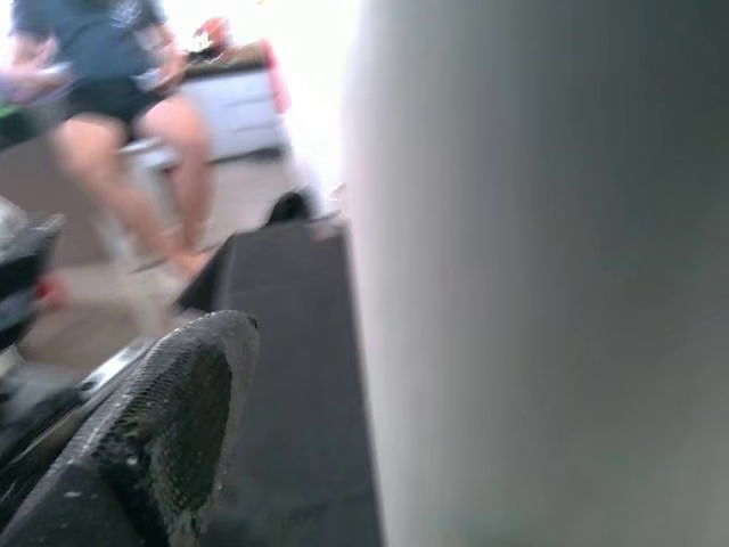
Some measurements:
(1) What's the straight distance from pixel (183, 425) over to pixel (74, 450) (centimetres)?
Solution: About 1.4 cm
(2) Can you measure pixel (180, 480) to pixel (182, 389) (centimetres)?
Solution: About 1.3 cm
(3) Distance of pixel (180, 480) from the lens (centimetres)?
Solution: About 6.5 cm
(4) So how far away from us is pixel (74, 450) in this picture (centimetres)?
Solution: About 6.3 cm
